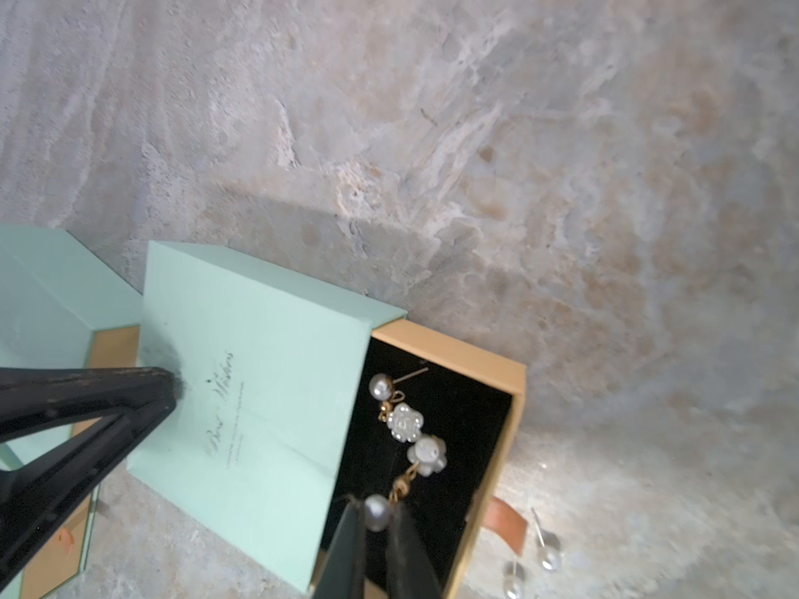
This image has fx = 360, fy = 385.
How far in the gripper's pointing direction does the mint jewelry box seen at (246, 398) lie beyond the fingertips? Around 1.4 in forward.
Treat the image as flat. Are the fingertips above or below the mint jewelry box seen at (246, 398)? The fingertips appear below the mint jewelry box seen at (246, 398) in the image.
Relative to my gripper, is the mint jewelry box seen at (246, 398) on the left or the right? My answer: left.
